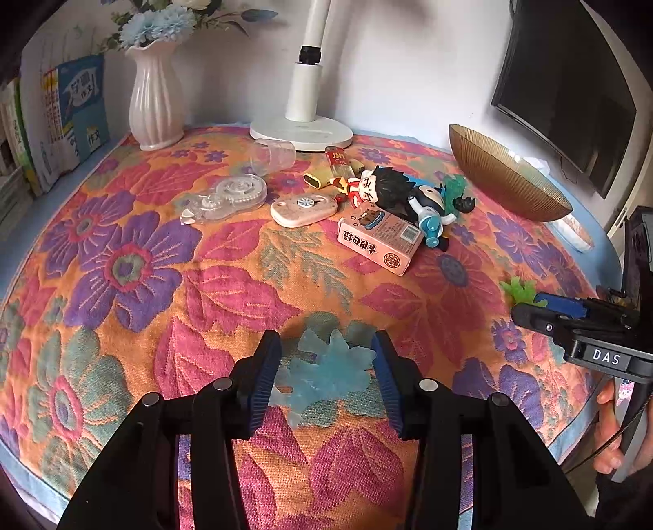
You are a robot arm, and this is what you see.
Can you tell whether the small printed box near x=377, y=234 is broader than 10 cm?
No.
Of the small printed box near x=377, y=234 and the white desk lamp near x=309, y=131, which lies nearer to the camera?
The small printed box.
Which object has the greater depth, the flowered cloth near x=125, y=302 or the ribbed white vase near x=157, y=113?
The ribbed white vase.
